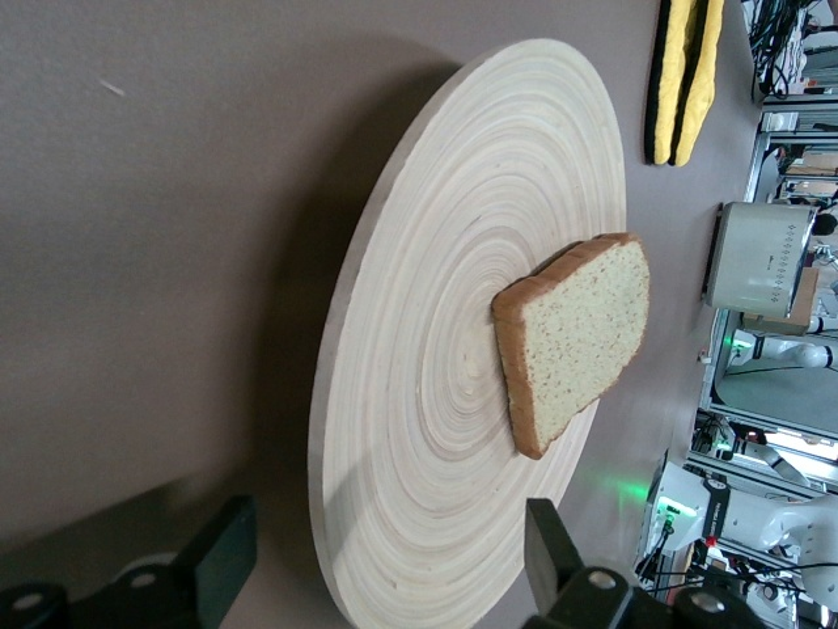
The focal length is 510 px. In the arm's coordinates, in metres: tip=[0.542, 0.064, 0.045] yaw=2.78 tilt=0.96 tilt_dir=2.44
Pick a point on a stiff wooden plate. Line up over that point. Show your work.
Stiff wooden plate: at (504, 173)
Spot straight below the gripper: (346, 488)
Error right in the image ≈ 0.127 m
Error up in the image ≈ 0.095 m
Image right, in the arm's axes = (cos(yaw), sin(yaw)) = (cos(2.78), sin(2.78)) = (-0.935, 0.354)
Image up, in the arm's axes = (-sin(yaw), cos(yaw)) = (-0.354, -0.935)
Move = error right × image right + error up × image up = 0.127 × (-0.935, 0.354) + 0.095 × (-0.354, -0.935) = (-0.152, -0.044) m
Goal = tip + move = (0.542, 0.064) + (-0.152, -0.044) = (0.390, 0.020) m
Distance to move = √((-0.152)² + (-0.044)²) = 0.158 m
Lined up before the move (within 0.02 m)? 0.158 ≥ 0.02, so no
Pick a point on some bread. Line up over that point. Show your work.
Bread: at (571, 320)
Spot straight below the gripper: (346, 488)
Error right in the image ≈ 0.189 m
Error up in the image ≈ 0.003 m
Image right, in the arm's axes = (cos(yaw), sin(yaw)) = (cos(2.78), sin(2.78)) = (-0.935, 0.354)
Image up, in the arm's axes = (-sin(yaw), cos(yaw)) = (-0.354, -0.935)
Move = error right × image right + error up × image up = 0.189 × (-0.935, 0.354) + 0.003 × (-0.354, -0.935) = (-0.178, 0.064) m
Goal = tip + move = (0.542, 0.064) + (-0.178, 0.064) = (0.364, 0.128) m
Distance to move = √((-0.178)² + 0.064²) = 0.189 m
Lined up before the move (within 0.02 m)? 0.189 ≥ 0.02, so no
